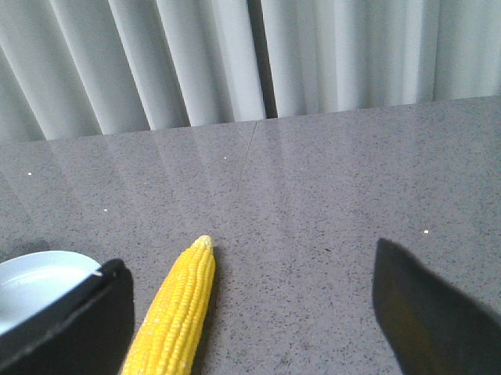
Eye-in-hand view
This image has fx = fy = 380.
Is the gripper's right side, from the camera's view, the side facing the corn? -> no
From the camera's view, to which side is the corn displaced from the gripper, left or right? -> left
